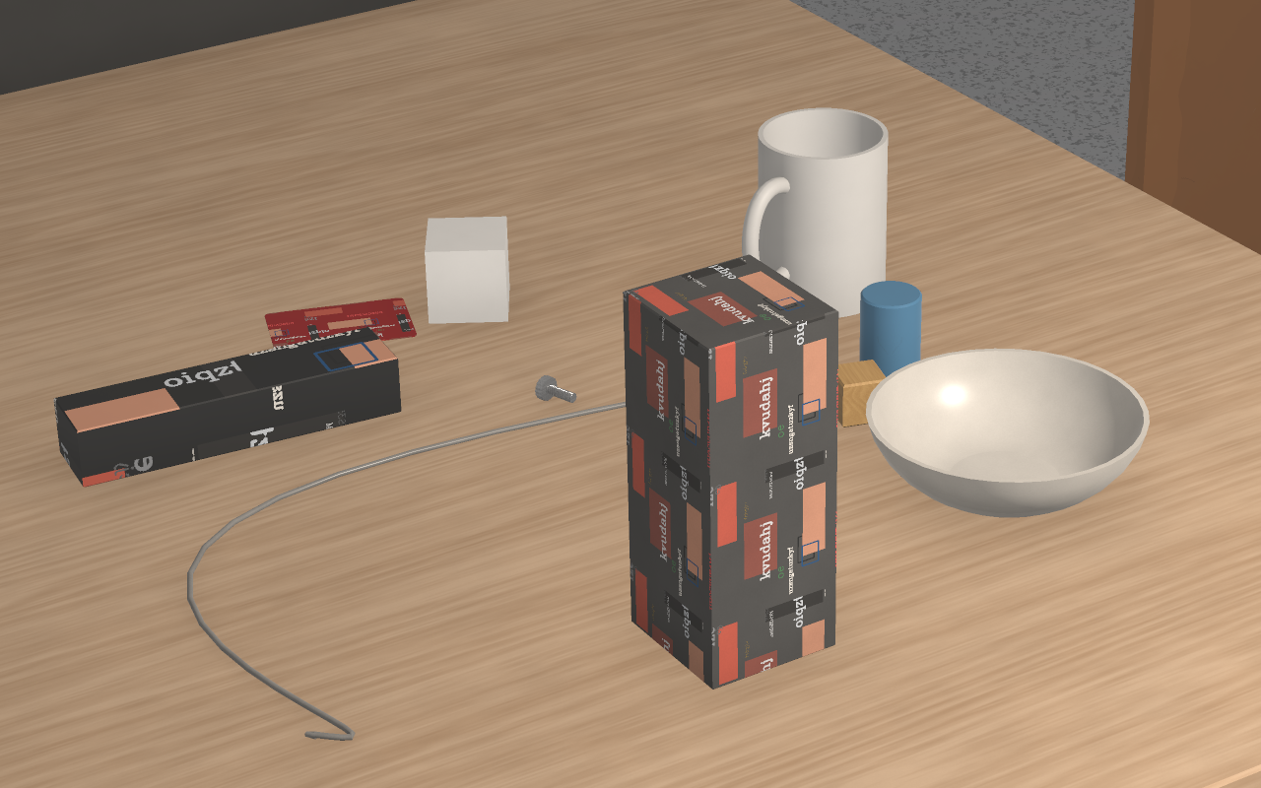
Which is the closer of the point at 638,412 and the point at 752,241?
the point at 638,412

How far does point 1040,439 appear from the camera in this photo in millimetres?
1760

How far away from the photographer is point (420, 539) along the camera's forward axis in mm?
1692

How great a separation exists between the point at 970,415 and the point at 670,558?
0.924 ft

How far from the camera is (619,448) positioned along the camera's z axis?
1.776 metres

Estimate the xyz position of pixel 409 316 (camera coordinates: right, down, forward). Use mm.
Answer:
(-135, -47, 1927)

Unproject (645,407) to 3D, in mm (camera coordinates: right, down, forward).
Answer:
(7, 6, 1537)

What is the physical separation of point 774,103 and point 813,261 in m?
0.338

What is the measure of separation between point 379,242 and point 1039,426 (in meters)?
0.481

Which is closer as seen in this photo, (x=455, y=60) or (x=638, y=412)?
(x=638, y=412)

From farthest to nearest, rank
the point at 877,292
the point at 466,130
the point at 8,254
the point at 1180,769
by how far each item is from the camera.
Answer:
1. the point at 466,130
2. the point at 8,254
3. the point at 877,292
4. the point at 1180,769

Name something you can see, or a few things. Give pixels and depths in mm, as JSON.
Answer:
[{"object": "mug", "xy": [822, 203], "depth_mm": 1878}]

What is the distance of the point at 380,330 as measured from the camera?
1911 millimetres

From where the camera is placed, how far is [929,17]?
469.0 cm

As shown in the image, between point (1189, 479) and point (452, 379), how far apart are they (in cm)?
43.2

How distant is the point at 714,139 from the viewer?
2.158 m

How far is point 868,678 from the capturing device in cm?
156.3

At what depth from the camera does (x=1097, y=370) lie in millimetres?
1751
